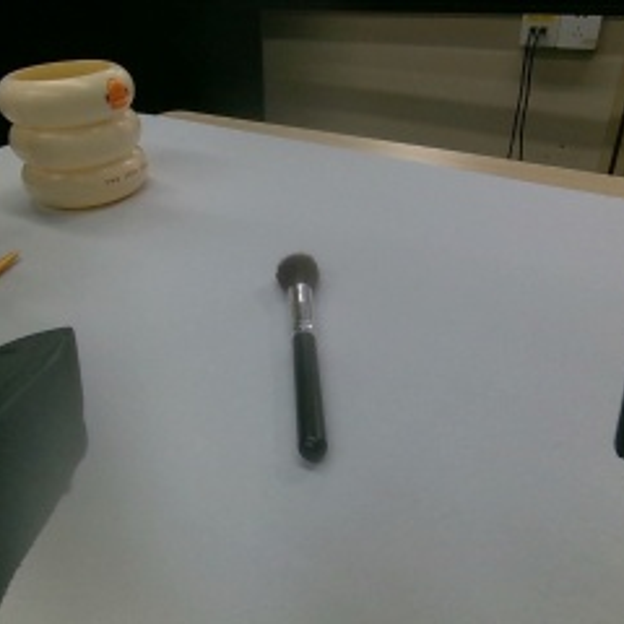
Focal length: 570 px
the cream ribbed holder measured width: 10 centimeters
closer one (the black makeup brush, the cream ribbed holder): the black makeup brush
